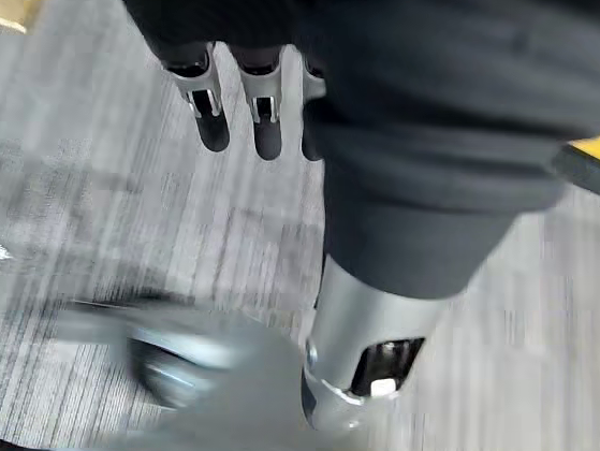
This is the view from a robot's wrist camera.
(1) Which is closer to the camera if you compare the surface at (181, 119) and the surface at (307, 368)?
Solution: The surface at (307, 368).
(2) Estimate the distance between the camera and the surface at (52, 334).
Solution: Around 47.8 cm.
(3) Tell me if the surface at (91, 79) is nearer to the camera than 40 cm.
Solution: No.
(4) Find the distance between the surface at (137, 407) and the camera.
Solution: 46.3 cm.
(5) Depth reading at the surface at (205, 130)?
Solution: The depth is 16.6 cm.
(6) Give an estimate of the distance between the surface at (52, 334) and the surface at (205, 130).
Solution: Best guess: 48.8 cm.
